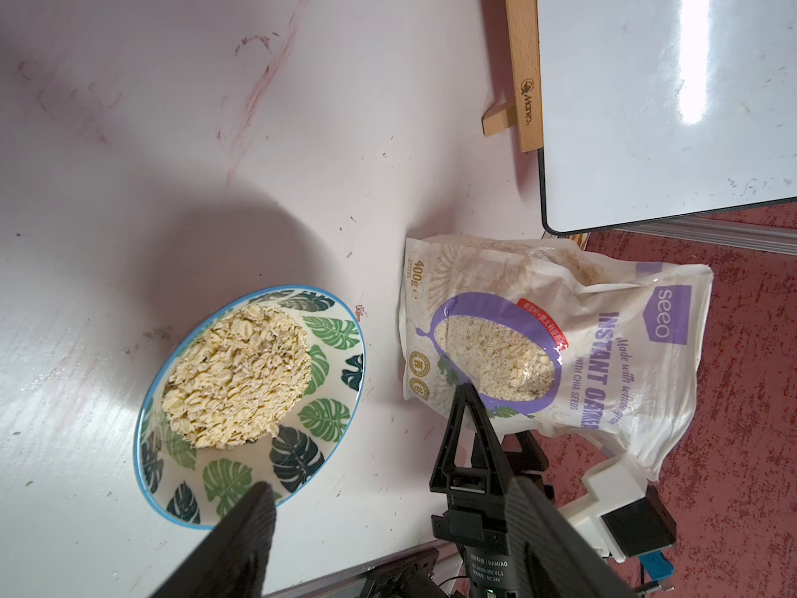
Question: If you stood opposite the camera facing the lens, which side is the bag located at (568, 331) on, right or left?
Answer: left

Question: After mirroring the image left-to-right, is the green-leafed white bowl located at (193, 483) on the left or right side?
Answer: right

